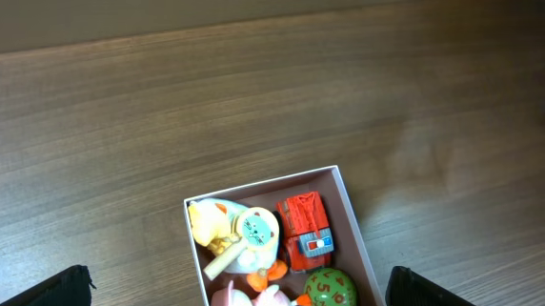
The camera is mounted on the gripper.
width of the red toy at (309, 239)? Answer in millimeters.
Around 55 millimeters across.
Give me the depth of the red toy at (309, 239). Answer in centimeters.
It's roughly 36.9 centimeters from the lens.
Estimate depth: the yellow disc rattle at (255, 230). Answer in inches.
It's roughly 13.8 inches from the lens.
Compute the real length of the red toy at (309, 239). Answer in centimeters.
Estimated 9.3 centimeters.
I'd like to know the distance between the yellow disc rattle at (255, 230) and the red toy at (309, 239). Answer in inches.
It's about 2.7 inches.
